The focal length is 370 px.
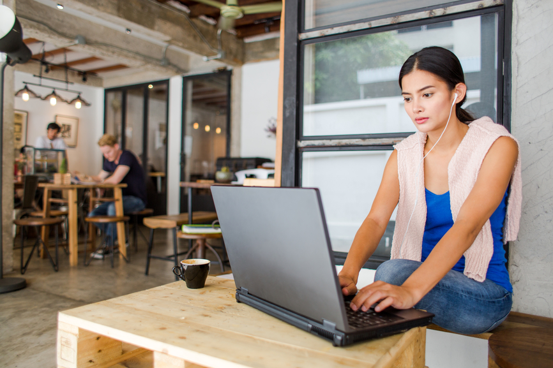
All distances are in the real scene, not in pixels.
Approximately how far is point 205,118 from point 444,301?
6.97 m

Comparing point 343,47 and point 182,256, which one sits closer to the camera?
point 343,47

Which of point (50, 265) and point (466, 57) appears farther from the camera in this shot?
point (50, 265)

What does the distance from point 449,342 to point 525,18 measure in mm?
1378

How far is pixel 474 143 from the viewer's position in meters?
1.20

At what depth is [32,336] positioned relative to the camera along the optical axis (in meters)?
2.25

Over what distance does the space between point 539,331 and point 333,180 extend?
3.69 feet

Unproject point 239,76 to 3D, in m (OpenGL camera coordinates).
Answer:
(-0.69, 2.01, -6.88)

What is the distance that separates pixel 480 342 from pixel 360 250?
0.74 meters

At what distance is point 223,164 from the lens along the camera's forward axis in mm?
6363

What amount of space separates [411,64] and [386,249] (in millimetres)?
970

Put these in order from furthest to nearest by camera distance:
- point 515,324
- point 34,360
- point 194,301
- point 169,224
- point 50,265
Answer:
point 50,265 > point 169,224 > point 34,360 > point 515,324 > point 194,301

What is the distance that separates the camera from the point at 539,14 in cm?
149

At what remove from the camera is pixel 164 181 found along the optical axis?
7.82m

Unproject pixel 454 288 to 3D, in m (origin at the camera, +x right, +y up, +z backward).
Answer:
(0.51, -0.30, -1.06)

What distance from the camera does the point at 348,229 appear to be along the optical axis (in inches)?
77.2

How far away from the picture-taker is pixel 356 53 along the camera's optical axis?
1.97 meters

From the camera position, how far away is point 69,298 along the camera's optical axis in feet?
9.72

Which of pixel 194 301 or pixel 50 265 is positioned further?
pixel 50 265

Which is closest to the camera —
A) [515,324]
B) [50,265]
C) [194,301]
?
[194,301]

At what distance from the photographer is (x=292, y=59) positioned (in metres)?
2.05

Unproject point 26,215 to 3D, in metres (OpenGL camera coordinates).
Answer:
(-3.58, -0.46, -5.28)

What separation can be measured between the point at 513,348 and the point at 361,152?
3.81 ft
